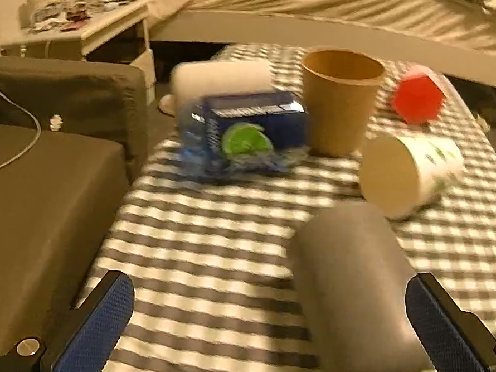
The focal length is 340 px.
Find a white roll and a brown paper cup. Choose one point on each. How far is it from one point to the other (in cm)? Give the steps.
White roll: at (193, 80), depth ~ 32.4 cm
Brown paper cup: at (344, 90), depth ~ 28.5 cm
Difference across the image ~ 14.2 cm
Depth difference = 32.4 - 28.5 = 3.9 cm
Total distance = sqrt(difference across the image**2 + depth difference**2) = sqrt(14.2**2 + 3.9**2) = 14.7 cm
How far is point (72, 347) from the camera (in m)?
0.067
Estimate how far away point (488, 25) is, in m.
1.070
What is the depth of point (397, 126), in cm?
39.2
